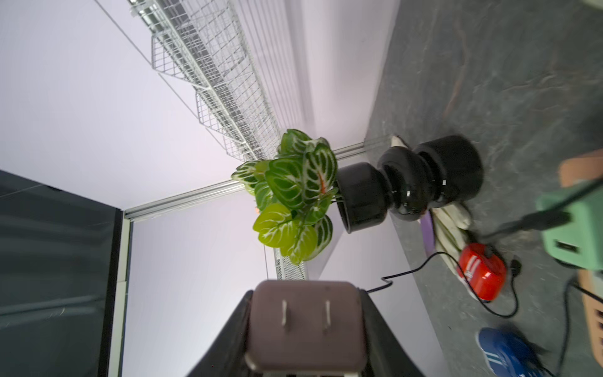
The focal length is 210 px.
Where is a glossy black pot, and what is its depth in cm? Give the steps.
Location: (426, 177)
Edges: (341, 195), (482, 168)
Apparent size = √((482 − 341)² + (195 − 168)²) = 144 px
Physical size ≈ 18.1 cm
Depth = focal length × physical size ÷ apparent size = 210 × 18.1 ÷ 144 = 26.4 cm
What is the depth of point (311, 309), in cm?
7.2
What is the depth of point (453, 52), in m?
0.27
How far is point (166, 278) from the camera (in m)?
0.74
